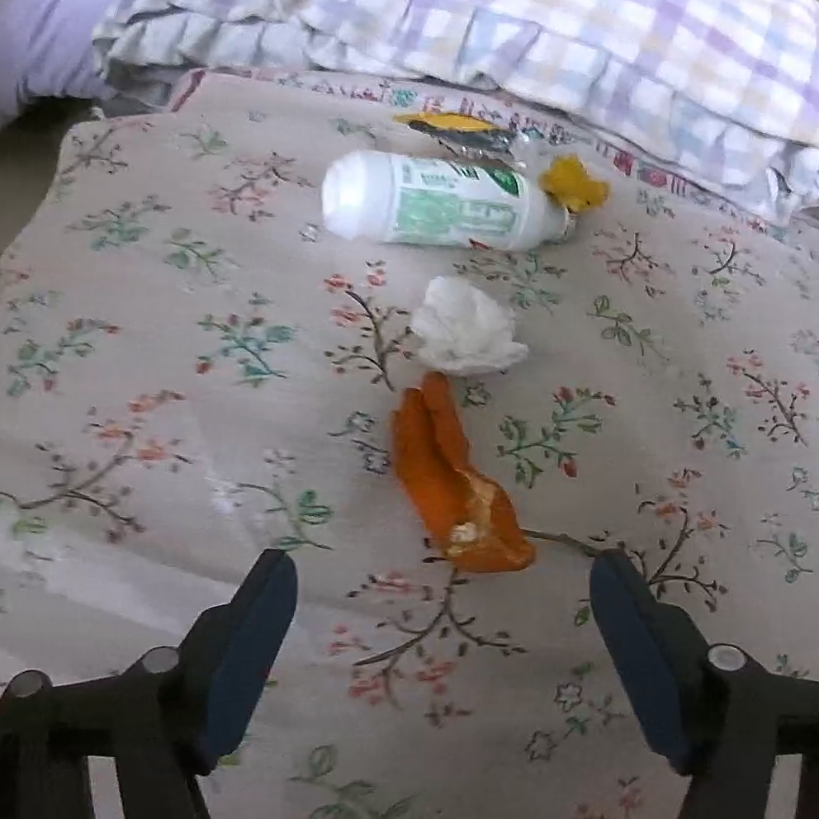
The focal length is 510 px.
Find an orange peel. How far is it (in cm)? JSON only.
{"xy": [455, 473], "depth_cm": 15.3}
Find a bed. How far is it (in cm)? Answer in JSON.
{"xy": [752, 333], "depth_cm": 25.2}
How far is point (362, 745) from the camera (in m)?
0.119
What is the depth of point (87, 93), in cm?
44.7
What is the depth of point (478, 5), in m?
0.251
